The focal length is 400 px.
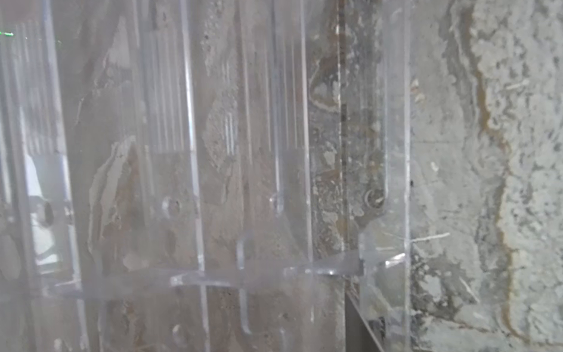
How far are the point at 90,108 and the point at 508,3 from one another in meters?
0.183

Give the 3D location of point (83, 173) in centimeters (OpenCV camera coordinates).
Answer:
(-9.8, 0.1, 21.6)

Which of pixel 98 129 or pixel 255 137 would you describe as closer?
pixel 255 137

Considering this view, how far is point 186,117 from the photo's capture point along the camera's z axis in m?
0.180

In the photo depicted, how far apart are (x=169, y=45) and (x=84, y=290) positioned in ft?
0.419

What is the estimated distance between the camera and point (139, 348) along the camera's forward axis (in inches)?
7.79

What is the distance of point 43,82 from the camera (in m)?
0.230

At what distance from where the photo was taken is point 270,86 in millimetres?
158

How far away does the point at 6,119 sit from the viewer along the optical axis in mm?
249

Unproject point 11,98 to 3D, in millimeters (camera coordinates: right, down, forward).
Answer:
(-147, -37, 245)

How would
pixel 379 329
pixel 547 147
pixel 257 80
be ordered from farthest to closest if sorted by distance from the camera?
1. pixel 257 80
2. pixel 379 329
3. pixel 547 147

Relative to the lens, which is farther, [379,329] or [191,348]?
[191,348]

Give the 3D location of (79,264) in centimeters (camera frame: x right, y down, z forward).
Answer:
(-10.7, 4.6, 22.0)

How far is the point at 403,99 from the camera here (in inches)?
5.20

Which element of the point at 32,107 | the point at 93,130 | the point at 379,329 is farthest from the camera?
the point at 32,107

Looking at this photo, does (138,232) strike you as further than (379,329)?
Yes

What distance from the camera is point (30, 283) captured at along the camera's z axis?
245mm

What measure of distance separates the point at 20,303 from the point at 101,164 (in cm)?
11.2

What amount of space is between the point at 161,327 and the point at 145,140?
3.22 inches

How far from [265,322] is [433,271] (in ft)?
0.235

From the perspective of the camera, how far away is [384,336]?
0.133m

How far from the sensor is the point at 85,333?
0.220 meters

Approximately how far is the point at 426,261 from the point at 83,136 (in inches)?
6.88
